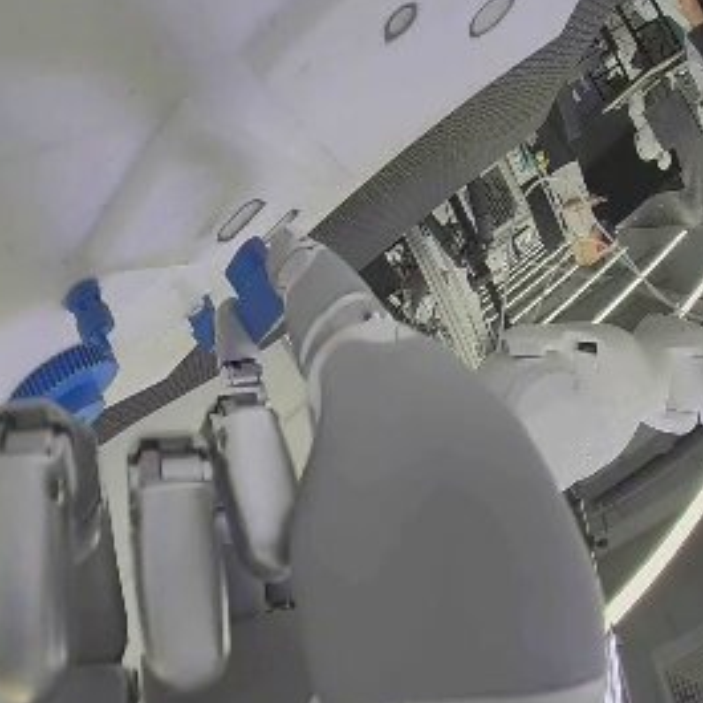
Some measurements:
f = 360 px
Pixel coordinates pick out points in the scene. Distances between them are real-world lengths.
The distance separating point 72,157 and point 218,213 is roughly 6.8 cm.
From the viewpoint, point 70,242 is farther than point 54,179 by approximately 2.1 cm.
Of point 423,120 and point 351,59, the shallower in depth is point 351,59.
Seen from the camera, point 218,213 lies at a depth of 13.1 cm.
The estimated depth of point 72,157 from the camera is 6.5 cm.
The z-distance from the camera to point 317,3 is 7.4 cm.
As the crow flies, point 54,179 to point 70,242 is 2.6 cm.
